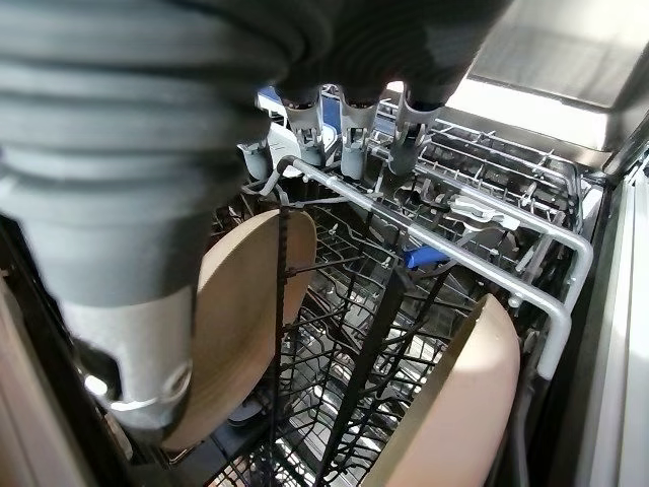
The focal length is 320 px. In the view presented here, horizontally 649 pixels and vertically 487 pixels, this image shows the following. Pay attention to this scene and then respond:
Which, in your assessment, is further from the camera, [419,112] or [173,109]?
[419,112]

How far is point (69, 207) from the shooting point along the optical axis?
0.040 m

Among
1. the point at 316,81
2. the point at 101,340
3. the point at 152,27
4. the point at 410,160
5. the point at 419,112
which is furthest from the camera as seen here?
the point at 410,160

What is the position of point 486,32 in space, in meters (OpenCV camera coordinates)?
(0.037, -0.047, 0.067)

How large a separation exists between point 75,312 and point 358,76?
0.073 metres

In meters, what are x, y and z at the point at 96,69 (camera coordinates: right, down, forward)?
(-0.022, -0.020, 0.034)

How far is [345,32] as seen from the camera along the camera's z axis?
0.056m

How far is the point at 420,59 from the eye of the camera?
0.072 metres

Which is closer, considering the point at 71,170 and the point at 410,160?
the point at 71,170

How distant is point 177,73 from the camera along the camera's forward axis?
0.119 feet

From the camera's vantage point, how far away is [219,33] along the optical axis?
3.6cm

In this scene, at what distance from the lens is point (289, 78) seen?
0.231ft

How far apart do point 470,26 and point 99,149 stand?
0.069 meters

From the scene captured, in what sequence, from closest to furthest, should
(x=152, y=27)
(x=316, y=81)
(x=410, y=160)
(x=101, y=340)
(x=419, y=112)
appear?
1. (x=152, y=27)
2. (x=101, y=340)
3. (x=316, y=81)
4. (x=419, y=112)
5. (x=410, y=160)

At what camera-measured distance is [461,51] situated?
7.1 centimetres

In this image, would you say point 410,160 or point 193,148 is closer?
point 193,148

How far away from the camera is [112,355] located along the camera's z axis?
0.183ft

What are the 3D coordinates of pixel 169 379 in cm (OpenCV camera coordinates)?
(-2.9, 2.5, 6.9)

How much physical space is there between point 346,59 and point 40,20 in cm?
5.1

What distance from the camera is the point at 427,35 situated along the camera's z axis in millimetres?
63

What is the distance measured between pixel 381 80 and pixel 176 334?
0.073 metres

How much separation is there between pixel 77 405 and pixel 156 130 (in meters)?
0.103
